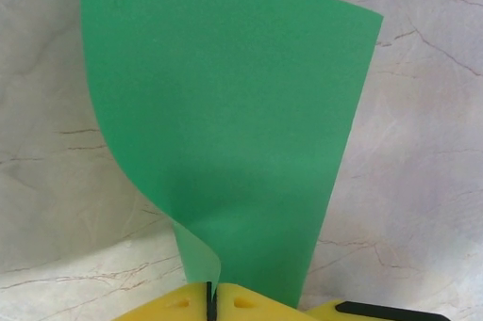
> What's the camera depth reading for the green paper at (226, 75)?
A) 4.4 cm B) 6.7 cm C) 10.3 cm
C)
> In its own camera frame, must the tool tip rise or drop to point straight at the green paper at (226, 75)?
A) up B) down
A)
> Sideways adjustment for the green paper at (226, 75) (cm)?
Right by 0.4 cm.
